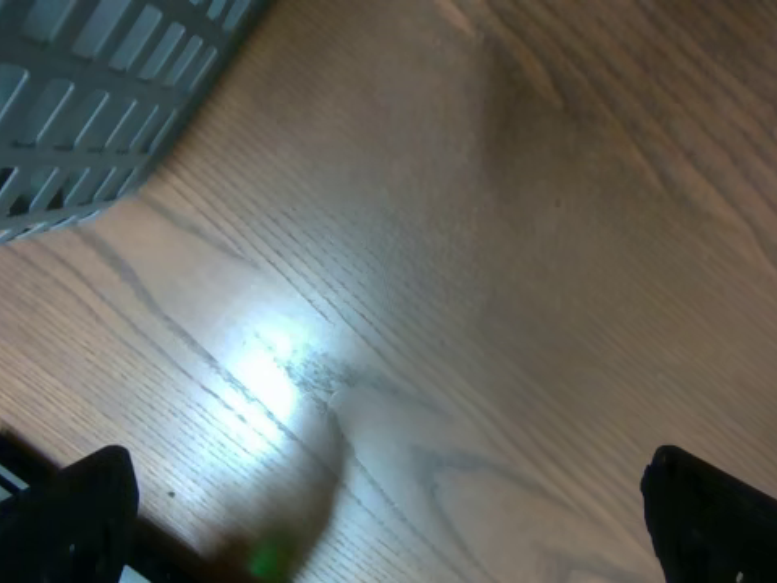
Where is the grey slatted basket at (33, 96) vertically relative to where my hand is pointing, in the wrist camera image?
Up 5.5 cm.
How far away from the viewer does the grey slatted basket sit?
Approximately 16.6 cm.
What left-right shift would put the TCP in line with the grey slatted basket?
Left 11.1 cm.
